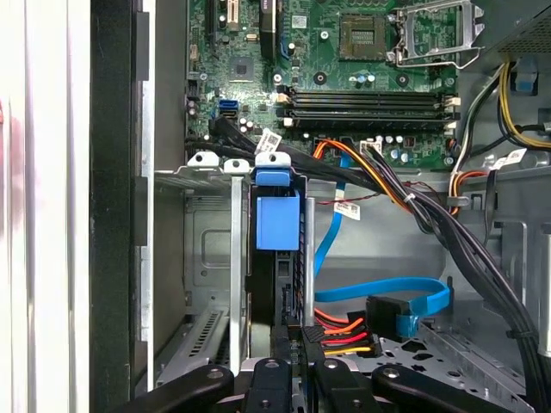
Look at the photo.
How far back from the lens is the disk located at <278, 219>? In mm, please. Approximately 169 mm.
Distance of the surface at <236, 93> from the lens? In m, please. Somewhere near 0.309 m.
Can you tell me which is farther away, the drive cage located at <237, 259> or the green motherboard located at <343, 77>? Looks like the green motherboard.
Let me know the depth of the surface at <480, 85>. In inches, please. Roughly 12.6 in.
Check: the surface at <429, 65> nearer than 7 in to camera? no
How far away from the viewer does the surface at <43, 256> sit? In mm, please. It's 327 mm away.
